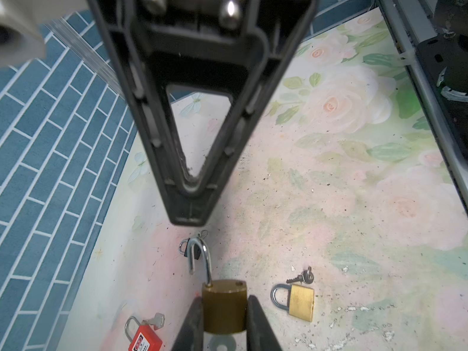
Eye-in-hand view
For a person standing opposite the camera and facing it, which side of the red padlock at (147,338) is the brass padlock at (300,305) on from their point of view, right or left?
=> left
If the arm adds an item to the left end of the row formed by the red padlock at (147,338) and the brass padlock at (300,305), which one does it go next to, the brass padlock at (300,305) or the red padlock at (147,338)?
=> the red padlock
